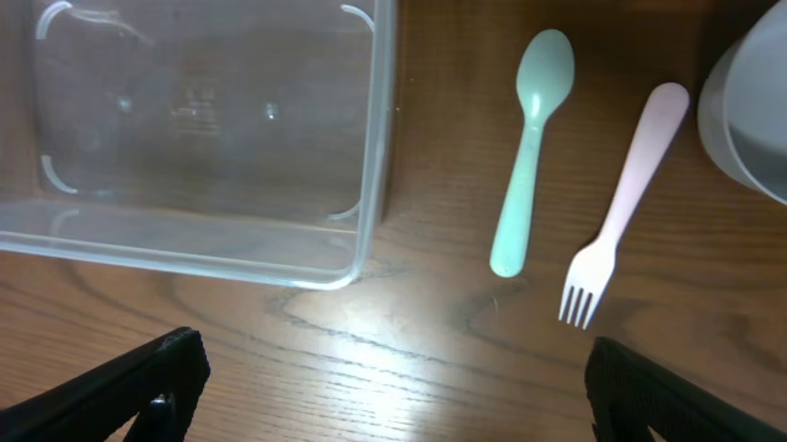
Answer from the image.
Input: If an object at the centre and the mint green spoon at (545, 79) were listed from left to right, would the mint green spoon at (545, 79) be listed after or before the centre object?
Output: After.
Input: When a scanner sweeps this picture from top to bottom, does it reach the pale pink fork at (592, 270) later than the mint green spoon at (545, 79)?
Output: Yes.
